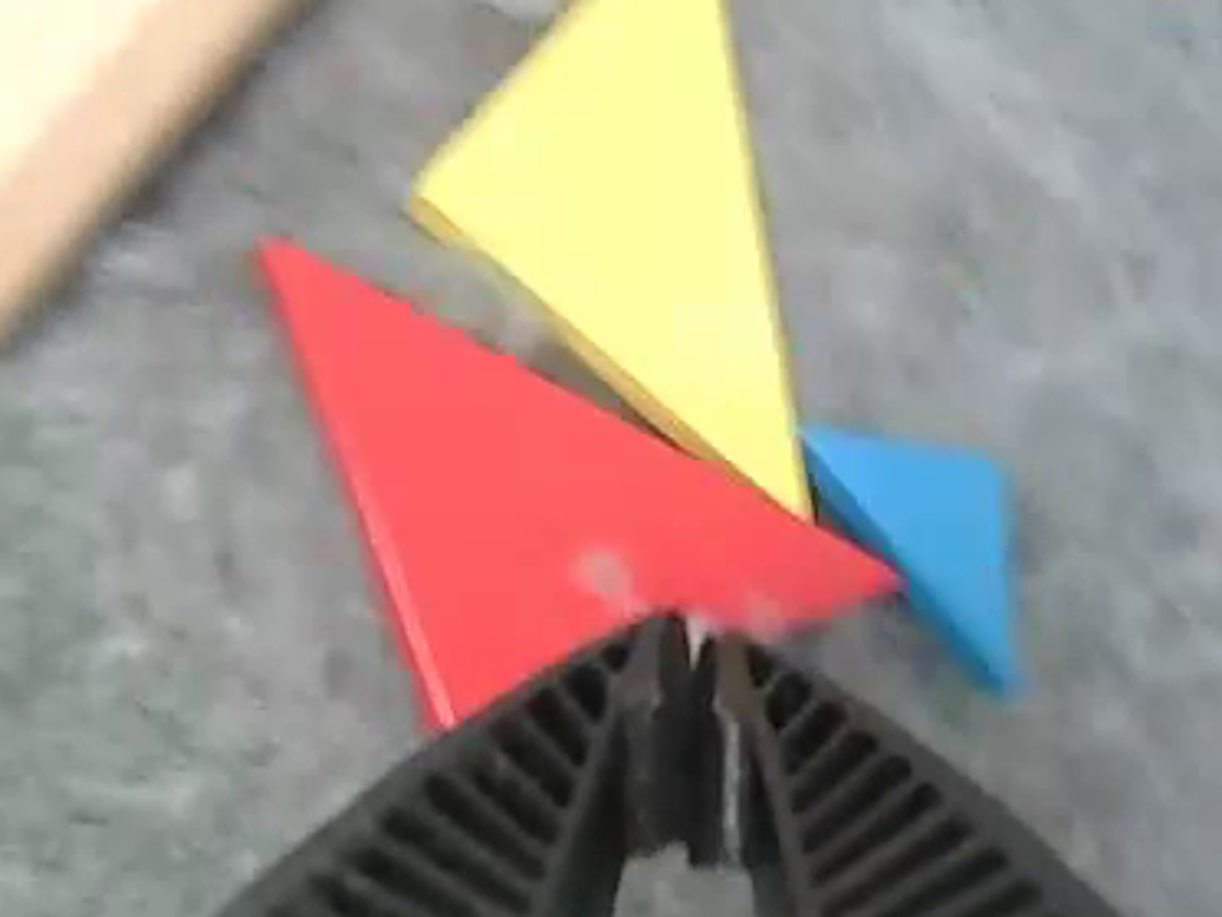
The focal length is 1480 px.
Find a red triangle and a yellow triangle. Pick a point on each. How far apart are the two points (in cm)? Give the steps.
Red triangle: pixel (533, 524), depth ≈ 18.8 cm
Yellow triangle: pixel (599, 175), depth ≈ 20.7 cm
Difference in the image plane ≈ 4.8 cm
Depth difference = 20.7 − 18.8 = 1.9 cm
Total distance = √(difference in the image plane² + depth difference²) = √(4.8² + 1.9²) = 5.2 cm
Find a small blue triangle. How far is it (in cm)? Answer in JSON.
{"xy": [927, 507], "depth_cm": 21.2}
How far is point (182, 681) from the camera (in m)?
0.175
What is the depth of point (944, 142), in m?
0.242
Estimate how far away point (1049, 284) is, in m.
0.243
